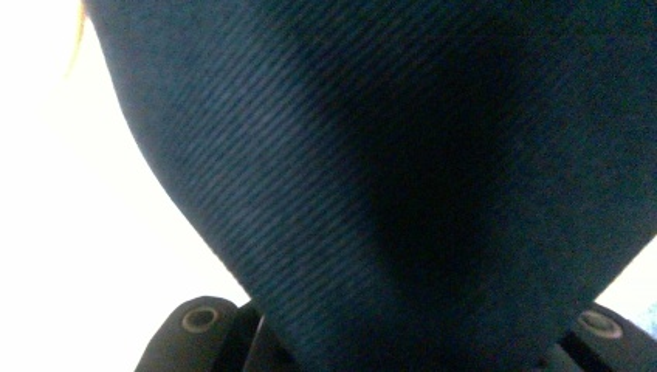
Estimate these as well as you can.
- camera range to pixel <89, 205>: 0.187 m
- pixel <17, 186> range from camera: 0.183 m
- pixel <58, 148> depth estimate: 0.178 m
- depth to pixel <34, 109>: 0.172 m
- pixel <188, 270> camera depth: 0.200 m
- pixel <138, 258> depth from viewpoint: 0.197 m
